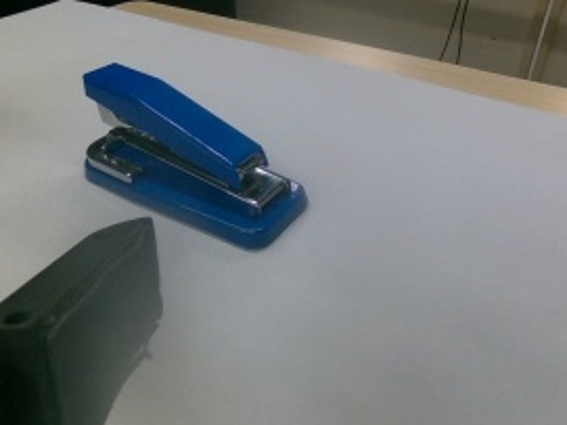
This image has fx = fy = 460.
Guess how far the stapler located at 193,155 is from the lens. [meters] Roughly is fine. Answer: Close to 0.23 meters.
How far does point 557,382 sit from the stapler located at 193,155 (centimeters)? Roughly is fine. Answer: Around 19 centimeters.
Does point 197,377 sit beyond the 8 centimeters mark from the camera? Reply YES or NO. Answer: YES
